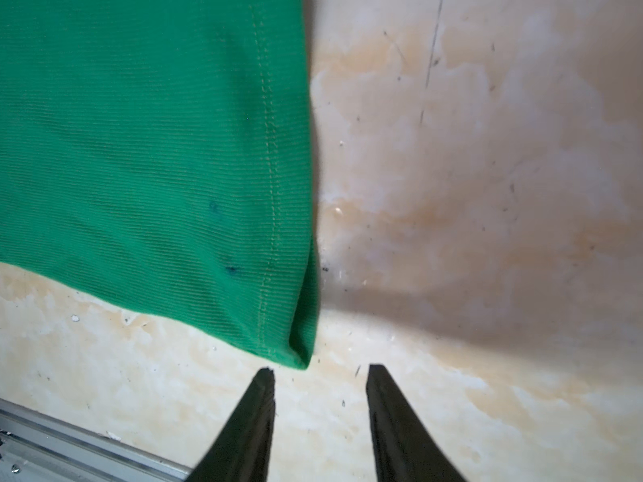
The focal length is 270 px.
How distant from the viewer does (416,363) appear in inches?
4.61

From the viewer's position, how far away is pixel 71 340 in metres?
0.191

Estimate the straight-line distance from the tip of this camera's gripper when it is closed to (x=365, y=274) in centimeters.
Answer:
4.4

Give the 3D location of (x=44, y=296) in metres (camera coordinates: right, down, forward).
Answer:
(-0.191, 0.036, 0.185)

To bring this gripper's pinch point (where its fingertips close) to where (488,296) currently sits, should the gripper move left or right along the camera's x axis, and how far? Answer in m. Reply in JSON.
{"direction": "right", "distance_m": 0.063}

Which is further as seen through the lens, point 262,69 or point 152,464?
point 152,464

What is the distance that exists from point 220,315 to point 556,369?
0.138 meters

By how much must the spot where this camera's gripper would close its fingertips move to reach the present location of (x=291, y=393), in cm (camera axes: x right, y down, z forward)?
(-1.4, 2.7, 4.9)

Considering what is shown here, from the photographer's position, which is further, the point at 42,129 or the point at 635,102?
the point at 42,129

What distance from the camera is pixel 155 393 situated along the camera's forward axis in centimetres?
18.1

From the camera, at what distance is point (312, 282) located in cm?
11.8

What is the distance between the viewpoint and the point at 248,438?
0.214 ft

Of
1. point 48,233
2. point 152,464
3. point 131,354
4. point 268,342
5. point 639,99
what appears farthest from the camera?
point 152,464

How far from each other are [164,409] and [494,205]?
22.2 centimetres

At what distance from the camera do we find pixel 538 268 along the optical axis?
9.3 centimetres

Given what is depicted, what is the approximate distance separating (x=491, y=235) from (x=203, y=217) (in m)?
0.110

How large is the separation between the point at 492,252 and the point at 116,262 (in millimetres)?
173

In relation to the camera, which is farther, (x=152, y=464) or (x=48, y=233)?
(x=152, y=464)

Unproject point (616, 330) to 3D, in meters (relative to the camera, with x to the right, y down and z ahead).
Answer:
(0.099, 0.028, 0.092)

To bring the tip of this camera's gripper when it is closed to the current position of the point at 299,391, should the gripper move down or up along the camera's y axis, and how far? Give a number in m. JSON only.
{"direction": "down", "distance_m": 0.025}

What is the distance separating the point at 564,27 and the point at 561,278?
7.0 centimetres

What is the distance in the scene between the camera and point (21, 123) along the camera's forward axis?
0.419 feet

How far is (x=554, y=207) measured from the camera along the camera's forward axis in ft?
0.283

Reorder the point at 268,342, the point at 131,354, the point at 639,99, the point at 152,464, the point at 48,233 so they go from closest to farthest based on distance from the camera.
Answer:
the point at 639,99, the point at 268,342, the point at 48,233, the point at 131,354, the point at 152,464

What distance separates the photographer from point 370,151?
9.6 cm

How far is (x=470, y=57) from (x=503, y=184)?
0.038 metres

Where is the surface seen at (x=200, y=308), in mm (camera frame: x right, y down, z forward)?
(-59, 31, 131)
